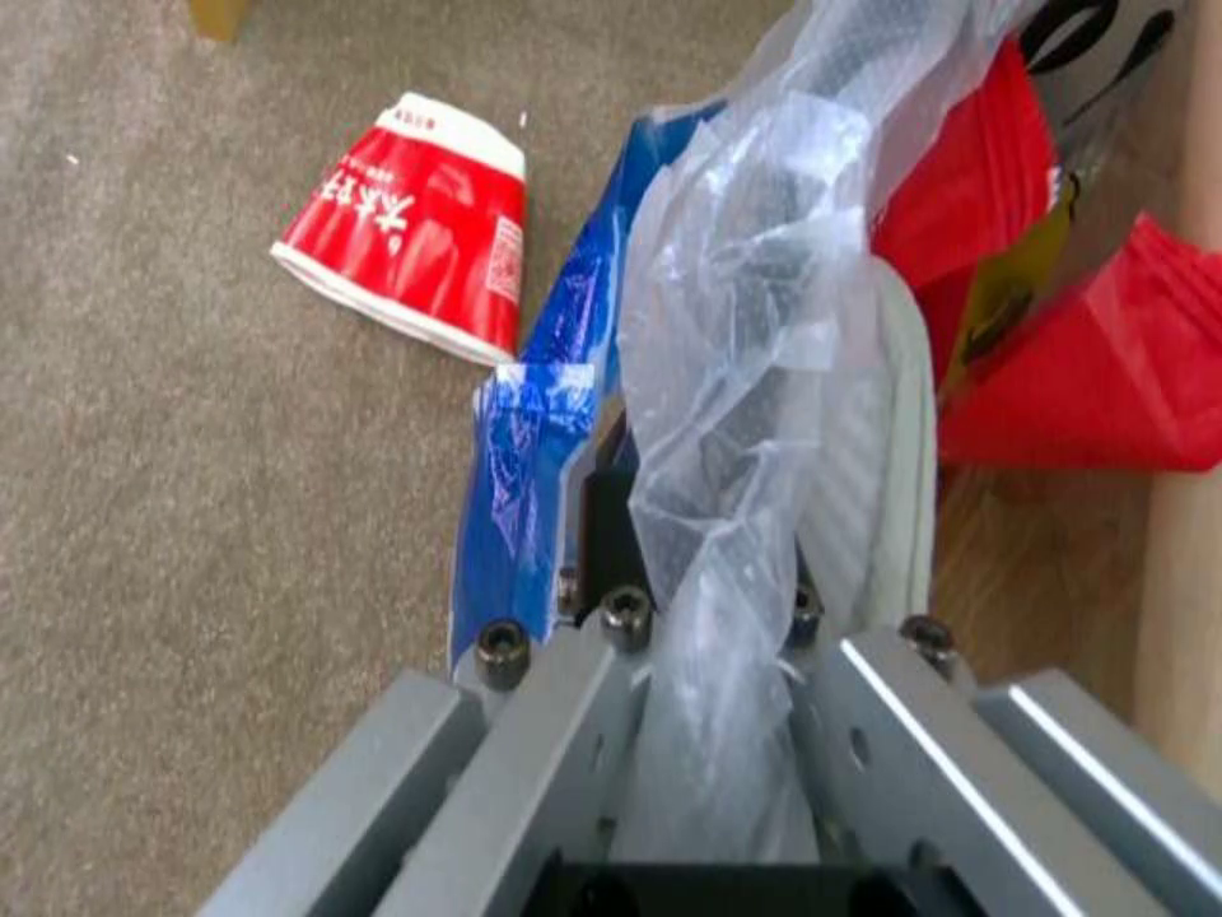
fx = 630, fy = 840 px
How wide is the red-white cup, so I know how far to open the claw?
5.2 inches.
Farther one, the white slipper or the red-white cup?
The red-white cup.
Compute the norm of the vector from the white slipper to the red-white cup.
13.2 inches.
